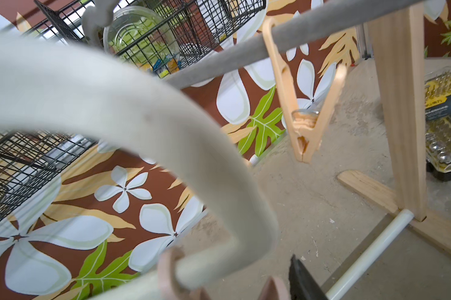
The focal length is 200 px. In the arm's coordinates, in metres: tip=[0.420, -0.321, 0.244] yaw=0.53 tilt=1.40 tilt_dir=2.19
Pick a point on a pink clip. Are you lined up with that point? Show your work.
Pink clip: at (199, 299)
Spot straight below the gripper: below the image
Offset right in the image ≈ -0.001 m
Offset up in the image ≈ -0.019 m, ignoring height (the point only appears above the landing spot because of the viewpoint)
Image right, in the arm's axes = (cos(yaw), sin(yaw)) = (cos(0.53), sin(0.53)) = (0.863, 0.506)
Image up, in the arm's axes = (-sin(yaw), cos(yaw)) = (-0.506, 0.863)
Move = offset right * image right + offset up * image up = -0.001 * (0.863, 0.506) + (-0.019) * (-0.506, 0.863) = (0.009, -0.017) m
Goal = tip + move = (0.420, -0.321) + (0.009, -0.017) = (0.429, -0.338) m
Distance to move = sqrt(0.009^2 + (-0.017)^2) = 0.019 m
Lined up (within 0.02 m)? 0.019 < 0.02, so yes
